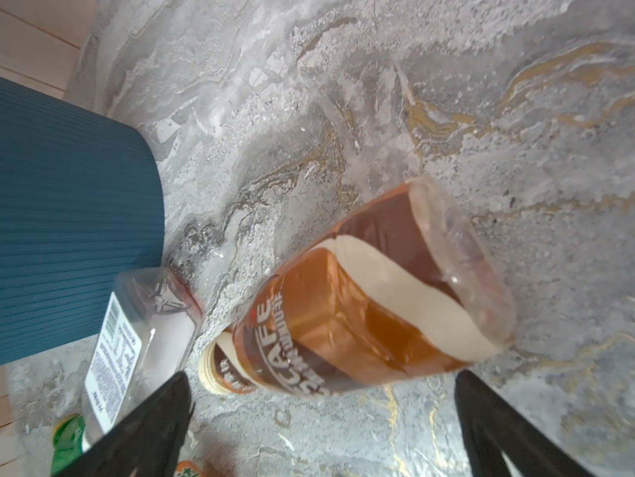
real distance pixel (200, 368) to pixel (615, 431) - 18.6cm
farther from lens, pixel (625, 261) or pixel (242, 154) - Pixel (242, 154)
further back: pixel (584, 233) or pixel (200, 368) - Pixel (200, 368)
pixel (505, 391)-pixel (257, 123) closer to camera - Pixel (505, 391)
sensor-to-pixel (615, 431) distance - 9.2cm
